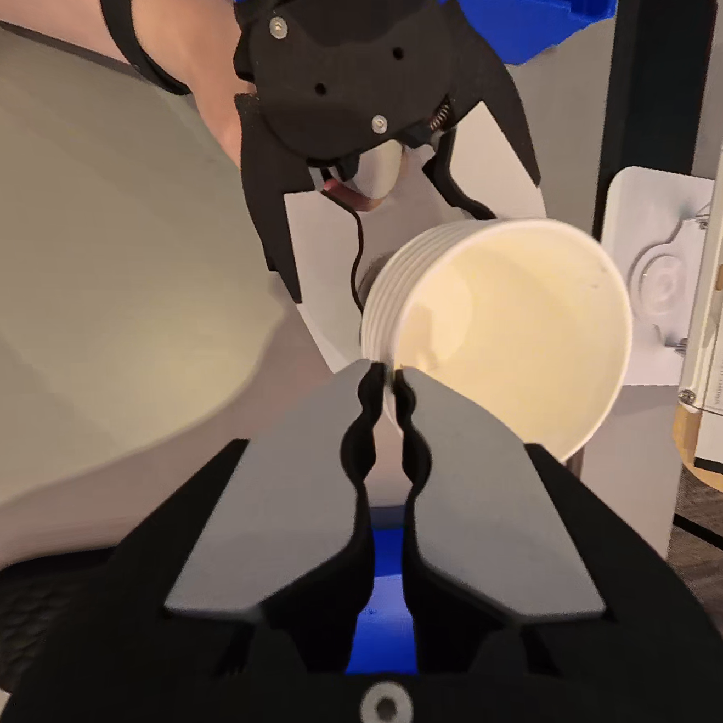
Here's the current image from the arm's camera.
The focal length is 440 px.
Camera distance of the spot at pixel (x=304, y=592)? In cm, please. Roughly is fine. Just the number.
6
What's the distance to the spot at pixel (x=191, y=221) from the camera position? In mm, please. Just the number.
377
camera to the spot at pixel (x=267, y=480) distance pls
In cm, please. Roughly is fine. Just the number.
8
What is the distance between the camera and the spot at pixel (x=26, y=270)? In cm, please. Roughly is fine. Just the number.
36
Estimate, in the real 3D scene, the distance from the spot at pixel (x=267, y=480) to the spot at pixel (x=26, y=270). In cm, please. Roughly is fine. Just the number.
37
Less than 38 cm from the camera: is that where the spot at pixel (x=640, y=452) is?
no
